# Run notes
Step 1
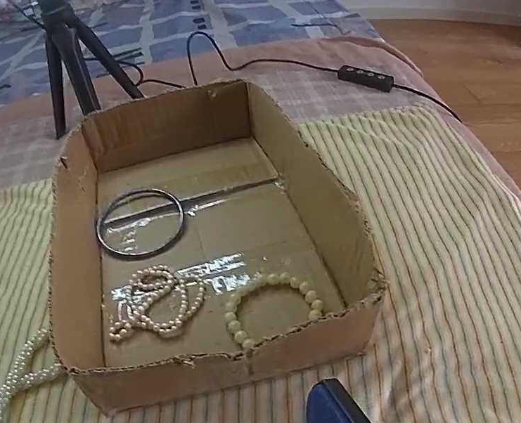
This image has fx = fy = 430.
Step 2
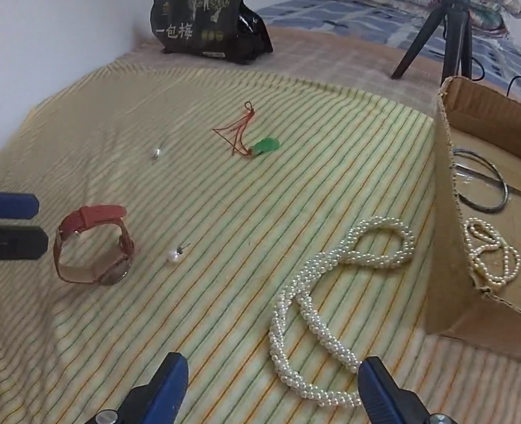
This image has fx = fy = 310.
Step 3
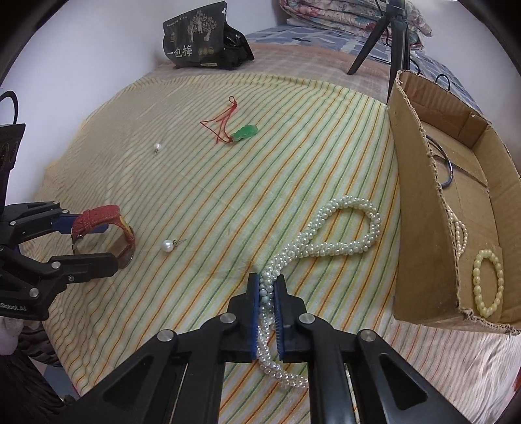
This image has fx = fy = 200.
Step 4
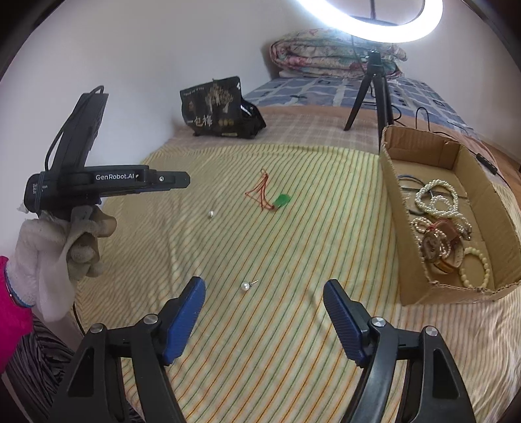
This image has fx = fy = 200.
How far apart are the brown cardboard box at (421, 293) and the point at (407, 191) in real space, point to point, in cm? 17.2
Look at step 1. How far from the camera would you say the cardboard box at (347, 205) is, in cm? 25.3
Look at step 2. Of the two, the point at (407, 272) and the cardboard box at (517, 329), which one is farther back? point at (407, 272)
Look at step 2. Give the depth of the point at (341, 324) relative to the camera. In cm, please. 16.2
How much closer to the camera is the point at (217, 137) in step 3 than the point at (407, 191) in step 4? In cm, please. 4.6
